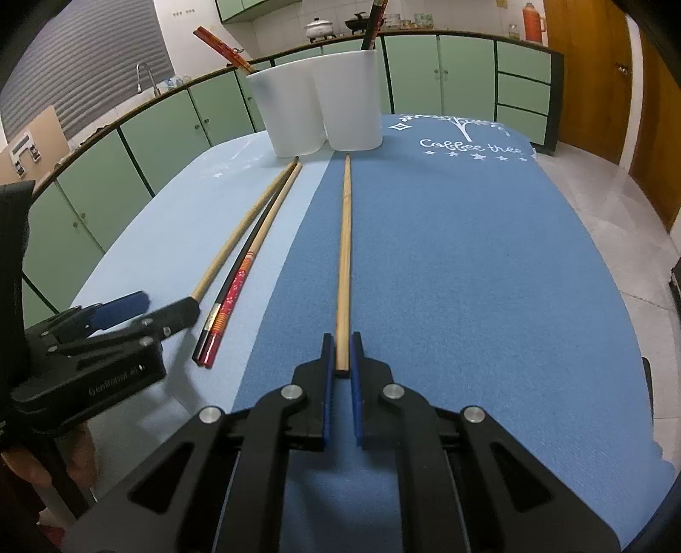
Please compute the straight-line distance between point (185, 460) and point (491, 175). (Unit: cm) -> 28.9 centimetres
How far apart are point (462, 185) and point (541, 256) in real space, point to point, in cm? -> 9.6 centimetres
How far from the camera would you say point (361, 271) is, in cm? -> 15.8 centimetres
